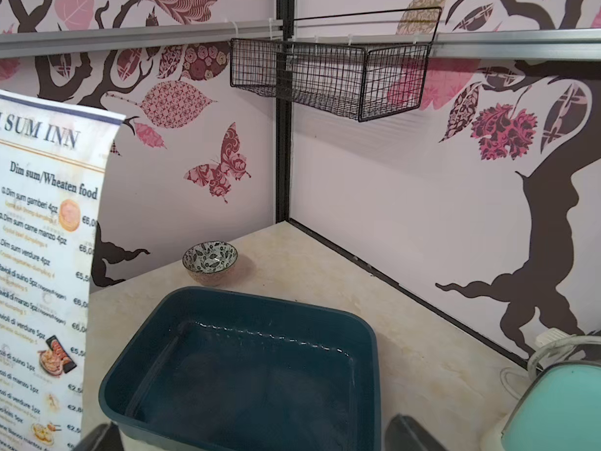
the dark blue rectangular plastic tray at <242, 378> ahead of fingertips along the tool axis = 0.312 meters
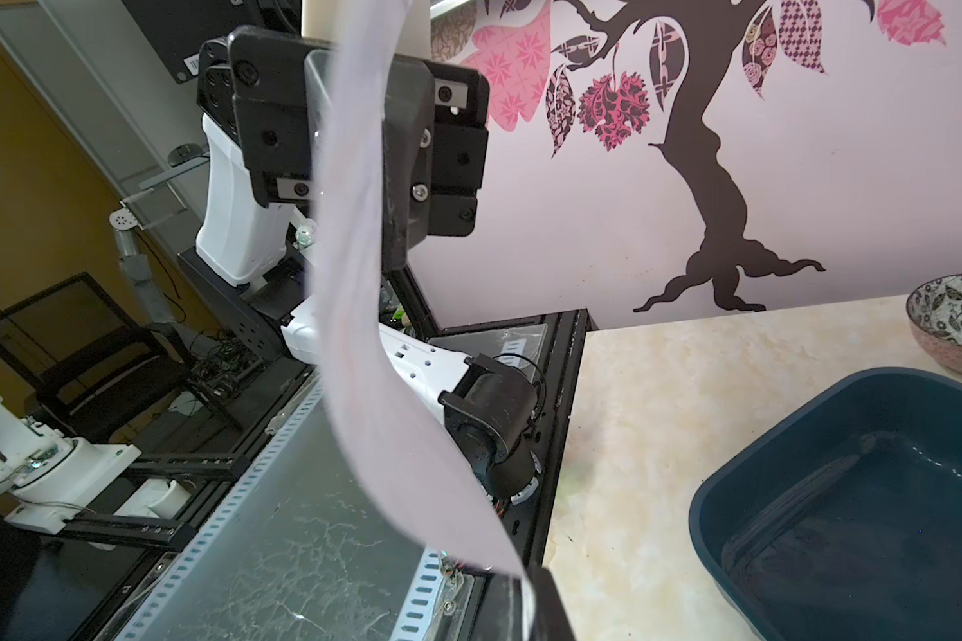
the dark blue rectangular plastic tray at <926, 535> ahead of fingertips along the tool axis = 0.172 meters
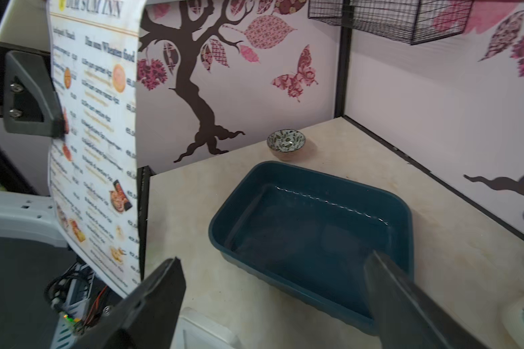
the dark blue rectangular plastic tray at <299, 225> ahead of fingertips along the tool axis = 0.308 meters
